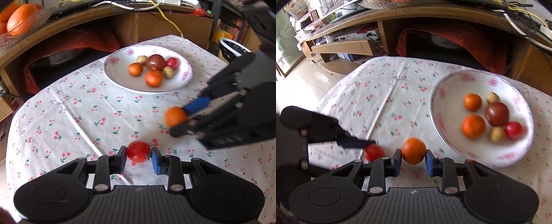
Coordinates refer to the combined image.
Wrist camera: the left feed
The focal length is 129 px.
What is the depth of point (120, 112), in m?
0.205
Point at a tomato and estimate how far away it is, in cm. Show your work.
Pixel: (138, 151)
Edges: (138, 140), (138, 163)
Span in the image = 163 - 140 = 23 px
True span: about 2.7 cm
Depth = focal length * true span / span in the image = 129 * 2.7 / 23 = 15.1 cm
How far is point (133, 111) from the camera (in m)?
0.207
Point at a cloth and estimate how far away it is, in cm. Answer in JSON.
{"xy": [72, 110], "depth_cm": 20.2}
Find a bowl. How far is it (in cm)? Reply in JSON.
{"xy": [187, 75], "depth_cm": 22.5}
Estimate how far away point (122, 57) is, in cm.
27.0
